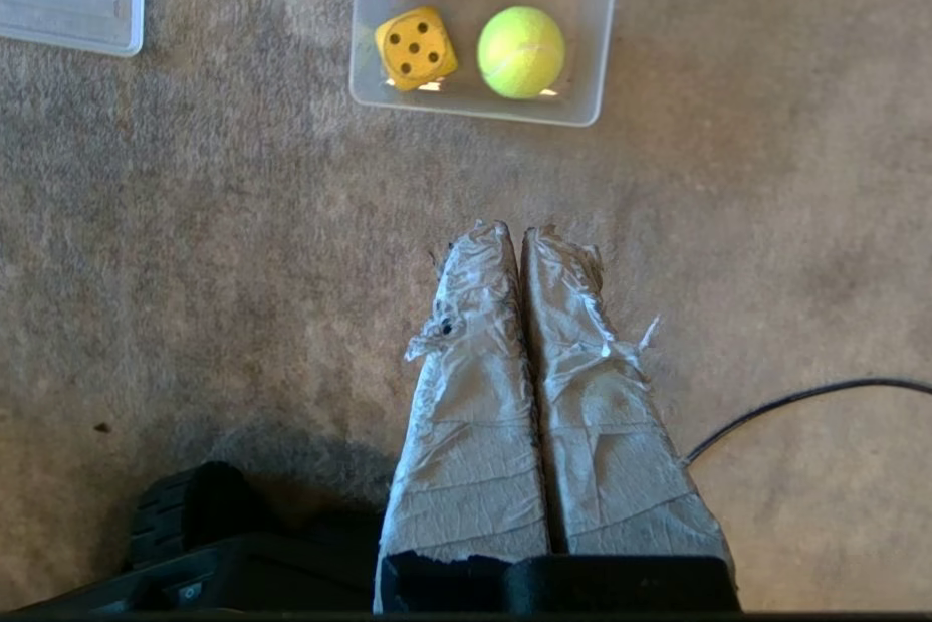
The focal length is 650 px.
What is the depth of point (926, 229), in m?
0.573
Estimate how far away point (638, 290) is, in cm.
58.9
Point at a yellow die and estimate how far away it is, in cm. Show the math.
Location: (415, 48)
Endpoints: (400, 15), (428, 82)
Apparent span = √((428 − 400)² + (82 − 15)²) = 73 px
True span ≈ 5.2 cm
Distance from the camera = focal length × true span ÷ apparent span = 650 × 5.2 ÷ 73 = 46.3 cm
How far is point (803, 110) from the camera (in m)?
0.541
